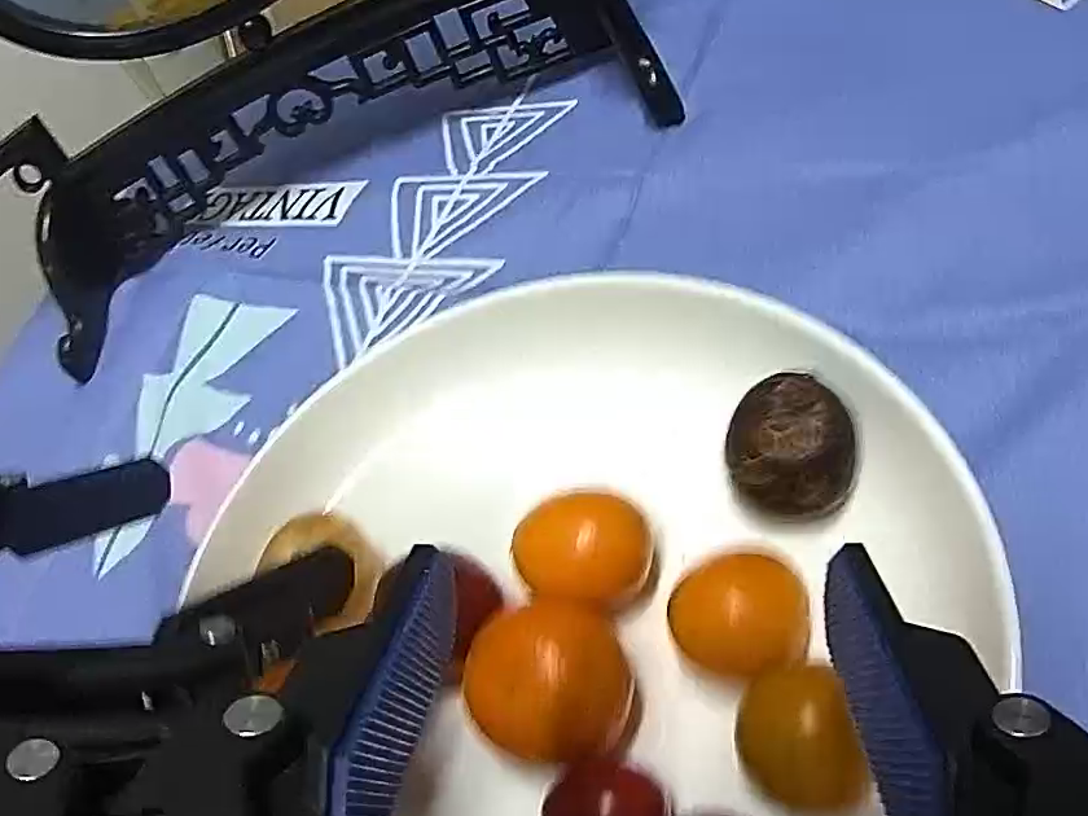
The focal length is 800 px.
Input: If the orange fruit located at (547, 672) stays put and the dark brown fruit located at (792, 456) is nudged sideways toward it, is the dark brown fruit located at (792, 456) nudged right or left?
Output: left
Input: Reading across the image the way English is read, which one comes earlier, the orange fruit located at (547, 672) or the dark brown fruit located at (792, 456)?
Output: the orange fruit
